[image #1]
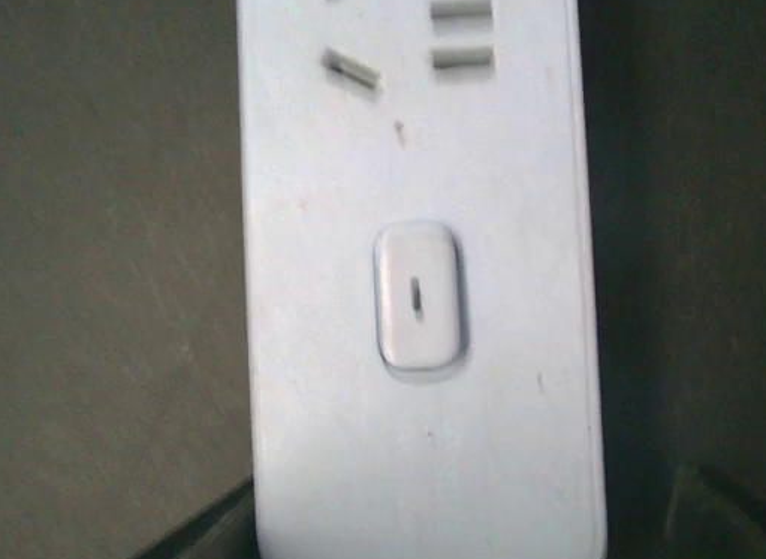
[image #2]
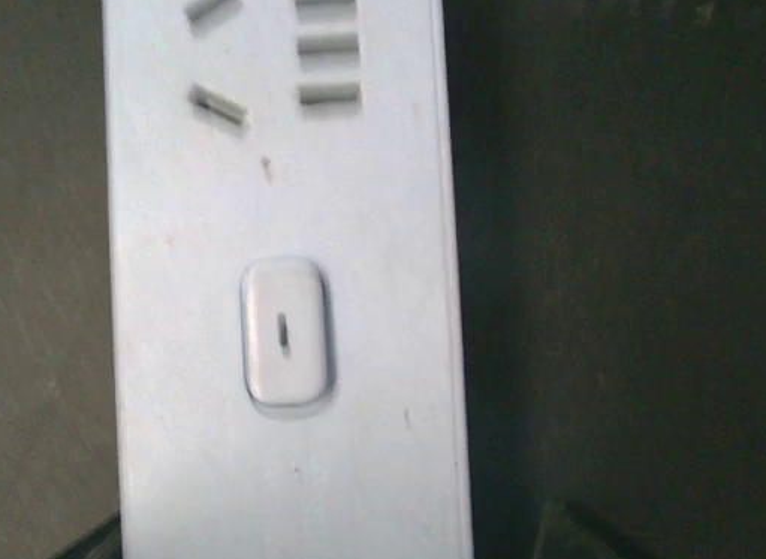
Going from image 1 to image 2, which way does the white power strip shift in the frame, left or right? left
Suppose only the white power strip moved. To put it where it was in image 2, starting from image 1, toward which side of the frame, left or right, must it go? left
